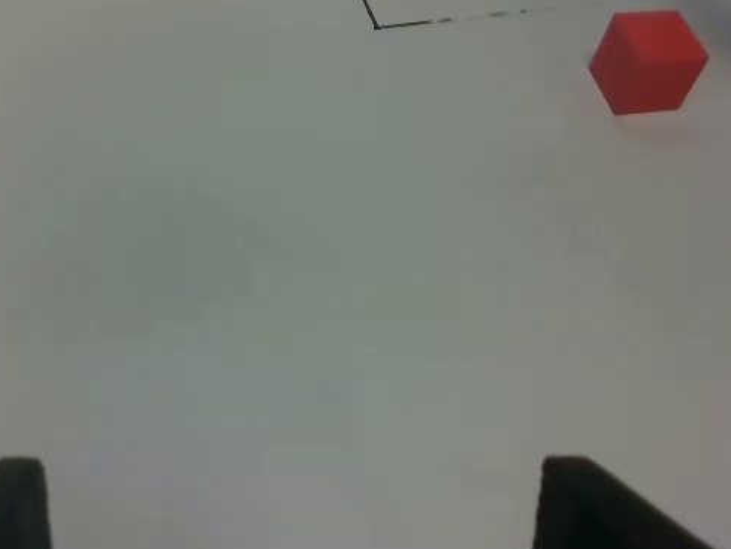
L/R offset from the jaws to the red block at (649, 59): 19cm to the right
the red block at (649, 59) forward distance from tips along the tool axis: 37cm
